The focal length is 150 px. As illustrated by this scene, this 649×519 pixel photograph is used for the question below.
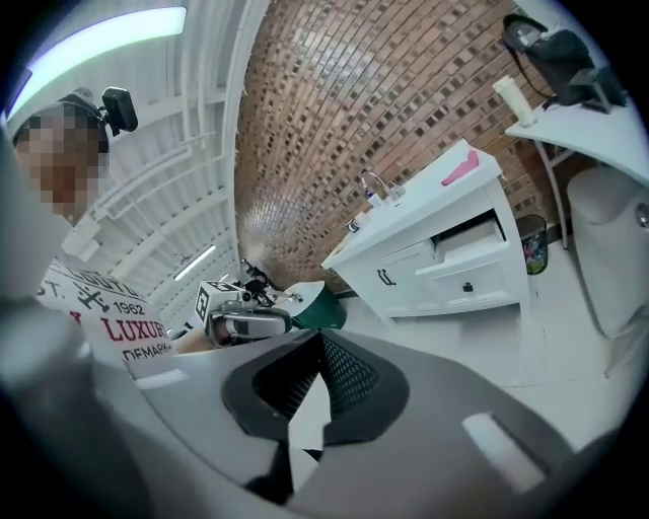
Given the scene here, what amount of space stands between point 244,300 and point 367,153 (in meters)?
1.185

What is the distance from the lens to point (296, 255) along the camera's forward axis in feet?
8.325

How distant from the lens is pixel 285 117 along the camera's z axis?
1.090 metres

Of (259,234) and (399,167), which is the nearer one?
(399,167)

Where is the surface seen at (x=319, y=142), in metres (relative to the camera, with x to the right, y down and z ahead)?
(-0.022, -0.941, 1.109)

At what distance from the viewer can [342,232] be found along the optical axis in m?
1.618

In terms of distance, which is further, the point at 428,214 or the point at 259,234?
the point at 259,234

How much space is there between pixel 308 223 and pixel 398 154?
1228mm

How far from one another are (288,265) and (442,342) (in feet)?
8.743

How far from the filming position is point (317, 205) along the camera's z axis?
157.7 cm

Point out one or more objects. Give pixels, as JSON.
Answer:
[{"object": "drawer", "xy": [467, 272]}]

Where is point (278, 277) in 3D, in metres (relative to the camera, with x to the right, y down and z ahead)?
(-1.137, 0.574, 3.821)

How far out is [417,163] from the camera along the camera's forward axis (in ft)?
2.702

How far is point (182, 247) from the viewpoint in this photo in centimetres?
282.2

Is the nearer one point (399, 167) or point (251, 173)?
point (399, 167)

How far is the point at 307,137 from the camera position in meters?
1.133

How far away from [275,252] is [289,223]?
1.094 m

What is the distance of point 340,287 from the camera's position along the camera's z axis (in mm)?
2336
